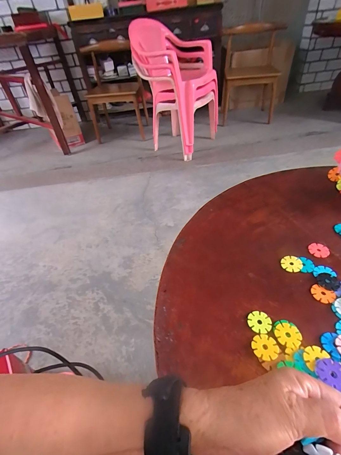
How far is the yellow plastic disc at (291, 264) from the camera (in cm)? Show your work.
Edges: (280, 264), (302, 264)
Real size ≈ 3.8 cm
Size in pixels = 302 - 280 = 22 px
Focal length ≈ 230 px
Distance from the camera = focal length · real size / size in pixels = 230 · 3.8 / 22 = 39.7 cm
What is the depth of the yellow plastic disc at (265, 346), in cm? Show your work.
Edges: (251, 348), (279, 348)
Real size ≈ 3.6 cm
Size in pixels = 279 - 251 = 28 px
Distance from the camera = focal length · real size / size in pixels = 230 · 3.6 / 28 = 29.6 cm
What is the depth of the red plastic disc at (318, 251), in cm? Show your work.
Edges: (307, 247), (329, 254)
Real size ≈ 4.2 cm
Size in pixels = √((329 - 307)² + (254 - 247)²) = 23 px
Distance from the camera = focal length · real size / size in pixels = 230 · 4.2 / 23 = 42.0 cm
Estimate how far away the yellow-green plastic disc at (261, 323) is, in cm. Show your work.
Edges: (247, 322), (272, 322)
Real size ≈ 3.5 cm
Size in pixels = 272 - 247 = 25 px
Distance from the camera = focal length · real size / size in pixels = 230 · 3.5 / 25 = 32.2 cm
